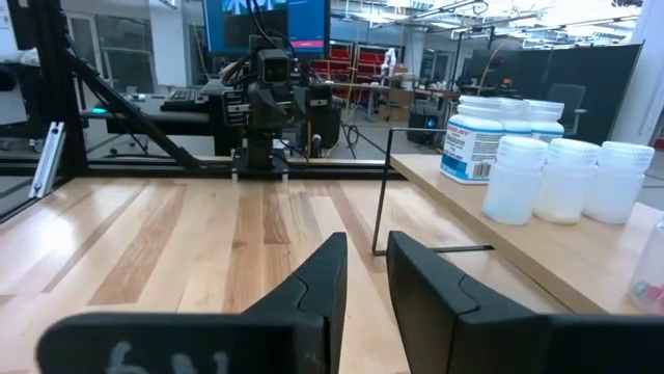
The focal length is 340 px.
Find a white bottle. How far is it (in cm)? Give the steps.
Position in the image: (515, 178)
Edges: (506, 222), (523, 138)
Size in pixels = √((523 − 506)² + (222 − 138)²) = 86 px
True size ≈ 6.3 cm
Depth = focal length × true size ÷ size in pixels = 340 × 6.3 ÷ 86 = 24.9 cm
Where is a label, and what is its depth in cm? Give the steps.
Position in the image: (471, 144)
Edges: (466, 180), (475, 130)
Size in pixels = √((475 − 466)² + (180 − 130)²) = 51 px
True size ≈ 4.9 cm
Depth = focal length × true size ÷ size in pixels = 340 × 4.9 ÷ 51 = 32.7 cm
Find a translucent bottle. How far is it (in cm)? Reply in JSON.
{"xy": [646, 284], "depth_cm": 17.5}
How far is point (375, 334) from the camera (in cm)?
33.6
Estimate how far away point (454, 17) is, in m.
4.049
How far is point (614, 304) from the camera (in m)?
0.169
